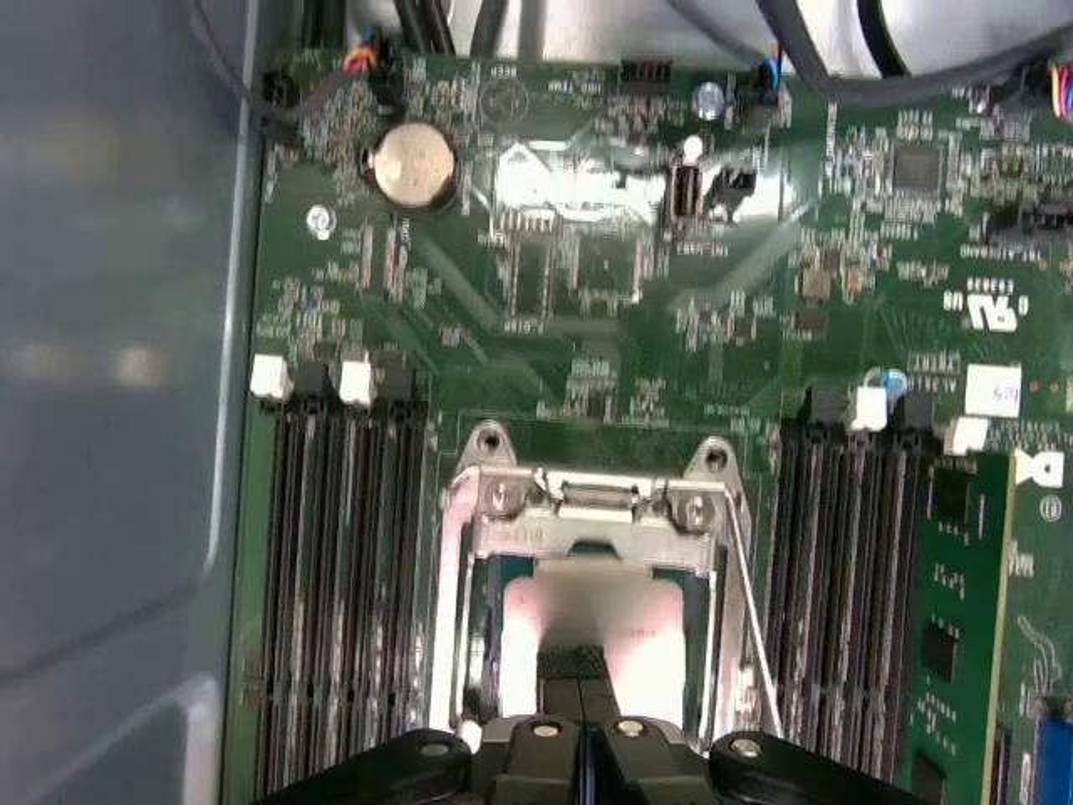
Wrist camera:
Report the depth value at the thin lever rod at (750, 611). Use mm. 161
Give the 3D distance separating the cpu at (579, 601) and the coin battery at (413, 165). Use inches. 4.4
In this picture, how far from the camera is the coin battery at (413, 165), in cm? 16.1
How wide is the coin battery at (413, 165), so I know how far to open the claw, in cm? 2.0
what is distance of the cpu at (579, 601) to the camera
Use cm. 15.6
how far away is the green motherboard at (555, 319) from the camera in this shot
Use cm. 16.5
